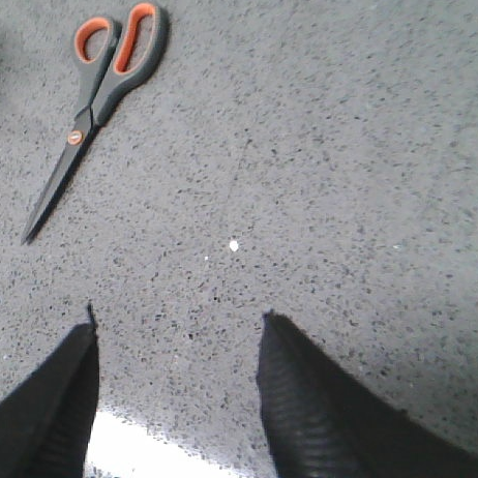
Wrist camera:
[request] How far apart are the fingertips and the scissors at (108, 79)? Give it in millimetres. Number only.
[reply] 282
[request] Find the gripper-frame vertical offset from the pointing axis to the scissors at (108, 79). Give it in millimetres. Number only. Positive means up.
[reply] 37
